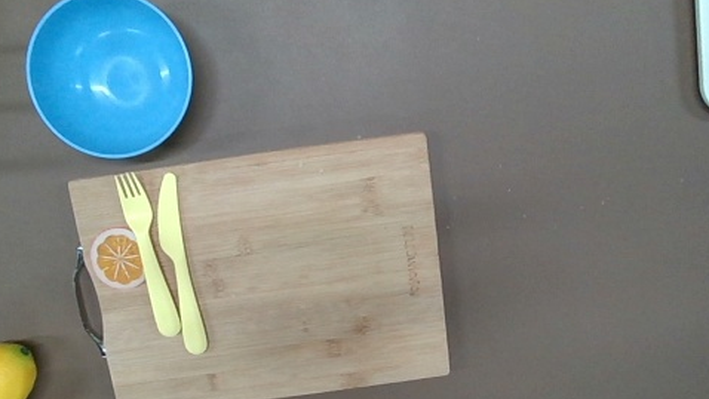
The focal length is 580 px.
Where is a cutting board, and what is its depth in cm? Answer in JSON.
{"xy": [313, 239], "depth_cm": 53.3}
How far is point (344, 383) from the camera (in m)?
0.562
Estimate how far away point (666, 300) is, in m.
0.565
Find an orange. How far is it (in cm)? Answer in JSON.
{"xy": [114, 252], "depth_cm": 53.0}
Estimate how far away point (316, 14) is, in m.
0.512
